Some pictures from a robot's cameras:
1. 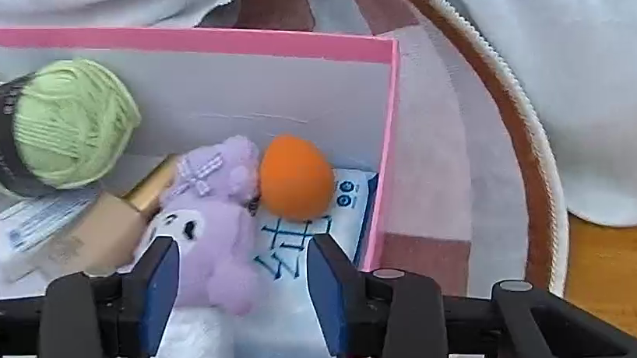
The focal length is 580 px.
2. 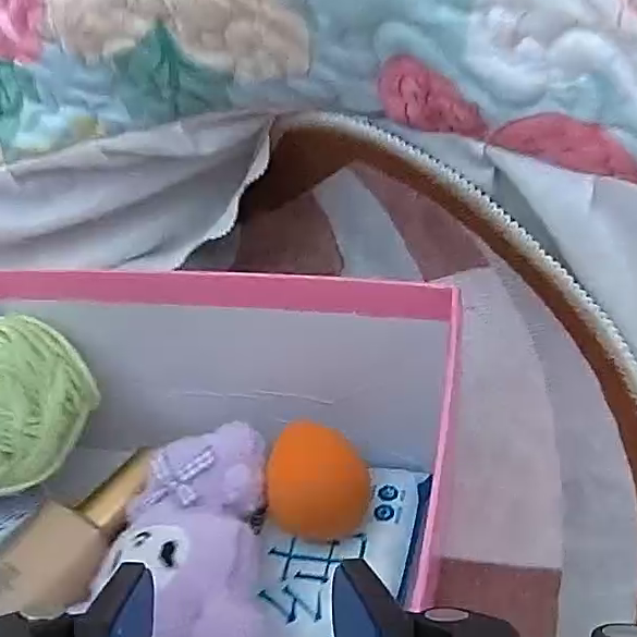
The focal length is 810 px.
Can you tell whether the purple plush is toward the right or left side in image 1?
left
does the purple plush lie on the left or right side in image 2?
left
